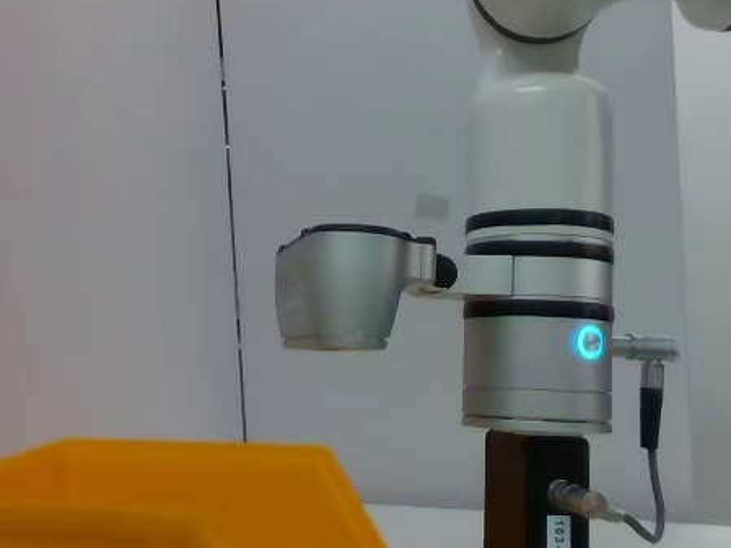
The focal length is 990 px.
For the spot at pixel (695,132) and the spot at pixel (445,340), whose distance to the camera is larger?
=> Between the spot at pixel (695,132) and the spot at pixel (445,340), the more distant from the lens is the spot at pixel (695,132).
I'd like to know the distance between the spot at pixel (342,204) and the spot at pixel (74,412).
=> Between the spot at pixel (342,204) and the spot at pixel (74,412), the distance is 0.313 m.
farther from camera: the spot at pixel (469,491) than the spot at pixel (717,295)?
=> No
